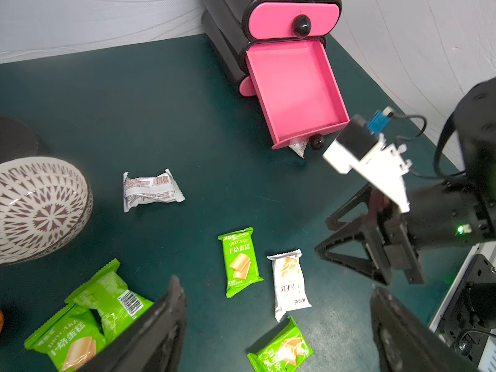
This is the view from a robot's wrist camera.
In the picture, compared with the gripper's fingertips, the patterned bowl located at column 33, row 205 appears higher.
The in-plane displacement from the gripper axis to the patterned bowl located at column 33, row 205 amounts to 11.9 in to the left and 2.2 in down.
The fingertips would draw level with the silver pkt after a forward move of 7.6 in.
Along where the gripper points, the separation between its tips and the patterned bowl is 6.0 in.
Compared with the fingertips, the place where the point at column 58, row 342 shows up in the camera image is lower.
